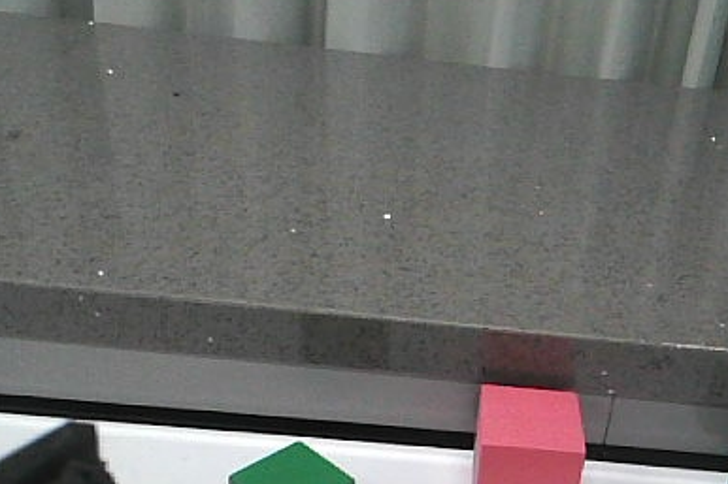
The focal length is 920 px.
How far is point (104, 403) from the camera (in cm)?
60.0
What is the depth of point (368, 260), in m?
0.62
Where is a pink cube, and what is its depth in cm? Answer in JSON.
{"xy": [530, 451], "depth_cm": 51.4}
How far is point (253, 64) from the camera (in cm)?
100.9
